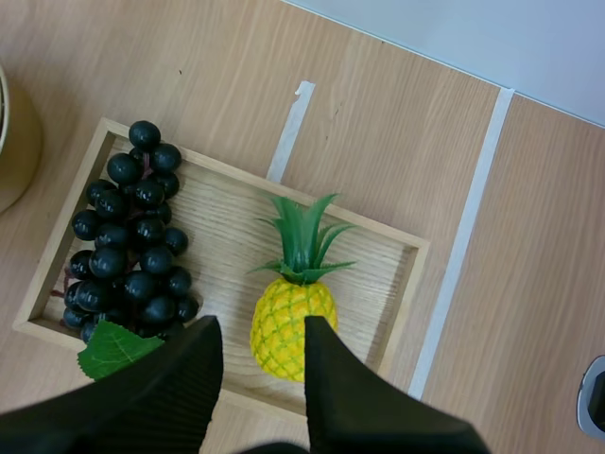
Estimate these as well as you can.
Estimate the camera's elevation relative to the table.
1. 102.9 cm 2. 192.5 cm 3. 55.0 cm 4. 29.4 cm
4
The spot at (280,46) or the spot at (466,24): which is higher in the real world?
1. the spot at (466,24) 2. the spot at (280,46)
1
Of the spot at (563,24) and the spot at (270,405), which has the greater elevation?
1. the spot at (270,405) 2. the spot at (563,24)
2
